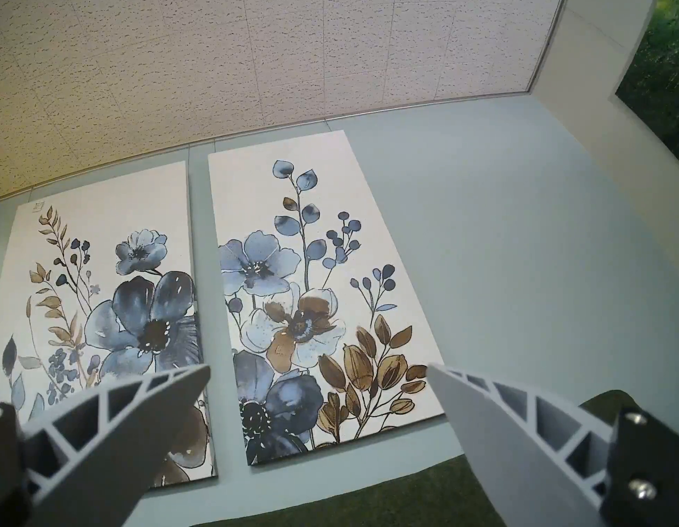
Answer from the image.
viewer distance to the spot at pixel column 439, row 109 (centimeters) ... 171
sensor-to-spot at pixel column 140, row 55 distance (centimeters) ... 117
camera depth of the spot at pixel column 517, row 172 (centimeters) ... 149
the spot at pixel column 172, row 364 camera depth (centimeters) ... 95
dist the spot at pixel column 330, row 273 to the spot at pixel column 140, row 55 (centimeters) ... 112
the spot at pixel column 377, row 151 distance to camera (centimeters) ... 152
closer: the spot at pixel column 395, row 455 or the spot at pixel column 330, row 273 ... spot at pixel column 395, row 455
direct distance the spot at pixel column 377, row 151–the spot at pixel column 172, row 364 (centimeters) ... 119
